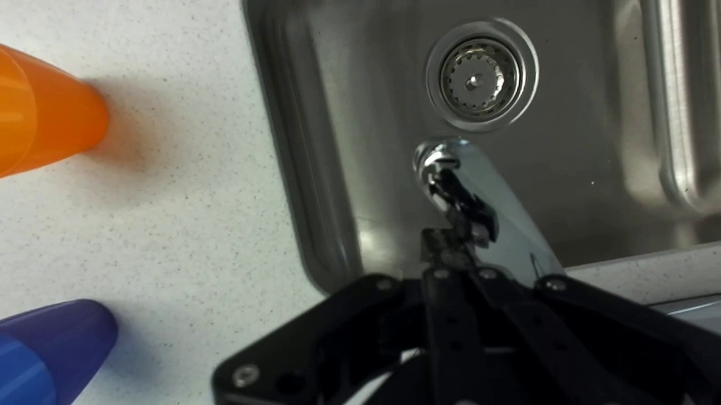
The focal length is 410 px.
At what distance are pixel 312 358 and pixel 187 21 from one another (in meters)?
0.275

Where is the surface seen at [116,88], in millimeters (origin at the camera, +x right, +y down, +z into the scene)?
(-176, -83, 296)

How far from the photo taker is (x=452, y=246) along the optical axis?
0.148 meters

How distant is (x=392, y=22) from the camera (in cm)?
41.8

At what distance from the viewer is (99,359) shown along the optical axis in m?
0.302

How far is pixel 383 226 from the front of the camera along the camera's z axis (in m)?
0.456

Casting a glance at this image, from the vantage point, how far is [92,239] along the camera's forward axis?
1.041ft

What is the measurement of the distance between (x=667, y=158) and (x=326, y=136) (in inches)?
13.58

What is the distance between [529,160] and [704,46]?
0.596ft

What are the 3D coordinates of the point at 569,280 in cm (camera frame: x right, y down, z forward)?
(6.1, 2.3, 12.1)

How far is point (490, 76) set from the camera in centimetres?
44.6

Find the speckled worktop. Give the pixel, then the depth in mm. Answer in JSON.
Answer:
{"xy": [202, 197], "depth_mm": 308}

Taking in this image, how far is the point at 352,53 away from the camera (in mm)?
424

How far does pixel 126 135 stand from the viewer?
302 mm

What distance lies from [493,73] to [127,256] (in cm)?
39.0

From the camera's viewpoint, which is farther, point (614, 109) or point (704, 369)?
point (614, 109)

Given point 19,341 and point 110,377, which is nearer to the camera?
point 19,341

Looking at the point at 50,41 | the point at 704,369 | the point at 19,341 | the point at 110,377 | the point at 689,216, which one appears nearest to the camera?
the point at 704,369
